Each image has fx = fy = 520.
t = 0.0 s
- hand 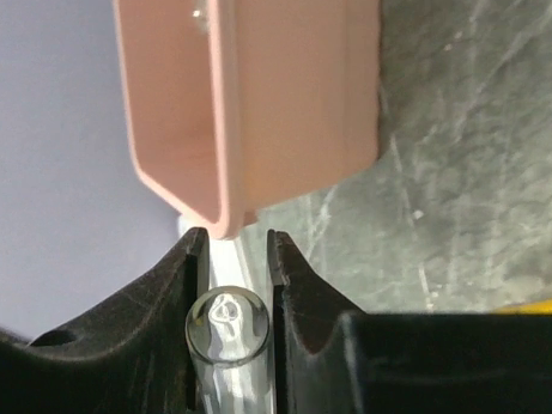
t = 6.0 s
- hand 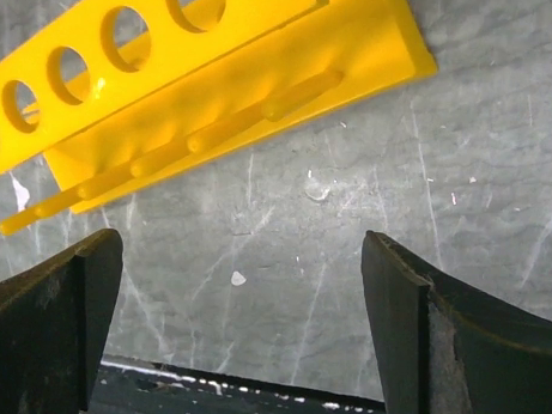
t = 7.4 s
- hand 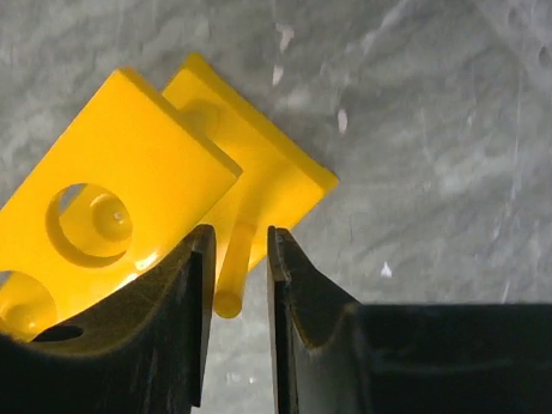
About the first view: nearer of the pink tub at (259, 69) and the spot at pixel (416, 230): pink tub at (259, 69)
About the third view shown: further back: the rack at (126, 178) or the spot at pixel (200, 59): spot at pixel (200, 59)
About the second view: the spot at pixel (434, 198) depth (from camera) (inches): 9.5
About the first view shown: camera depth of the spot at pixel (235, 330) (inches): 4.6
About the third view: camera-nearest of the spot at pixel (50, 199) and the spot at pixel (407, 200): spot at pixel (50, 199)
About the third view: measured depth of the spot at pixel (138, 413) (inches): 2.5
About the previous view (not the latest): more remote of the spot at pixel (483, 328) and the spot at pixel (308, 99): spot at pixel (308, 99)
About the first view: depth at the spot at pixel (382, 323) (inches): 1.4
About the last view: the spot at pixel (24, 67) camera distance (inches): 8.1
